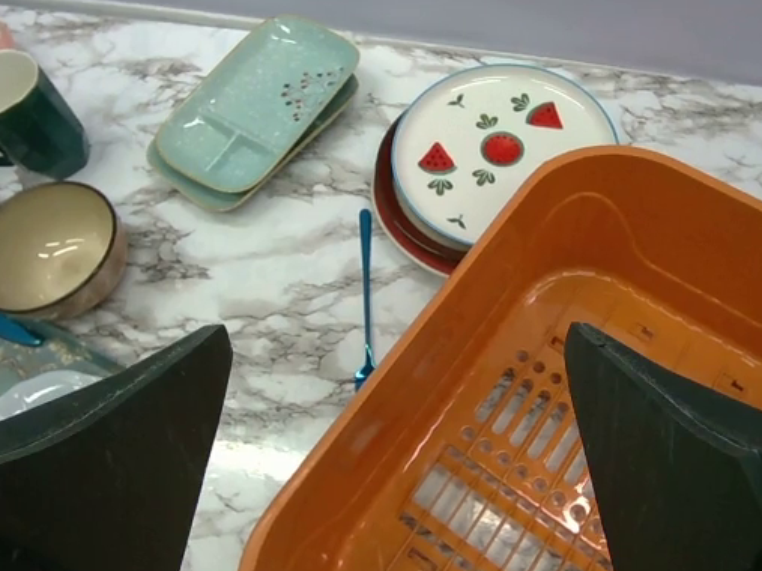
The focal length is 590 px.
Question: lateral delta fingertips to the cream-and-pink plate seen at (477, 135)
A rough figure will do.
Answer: Probably 6 centimeters to the right.

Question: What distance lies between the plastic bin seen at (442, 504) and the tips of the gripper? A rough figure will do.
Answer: Distance is 32 centimeters.

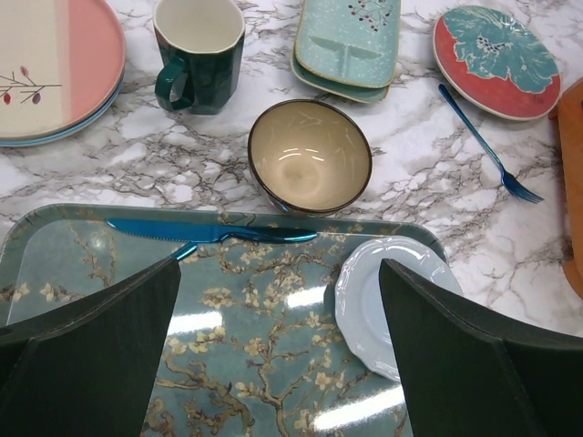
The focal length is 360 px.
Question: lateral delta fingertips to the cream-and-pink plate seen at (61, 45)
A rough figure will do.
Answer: Probably 25 centimeters to the left.

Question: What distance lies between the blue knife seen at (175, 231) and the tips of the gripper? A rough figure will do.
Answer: Distance is 24 centimeters.

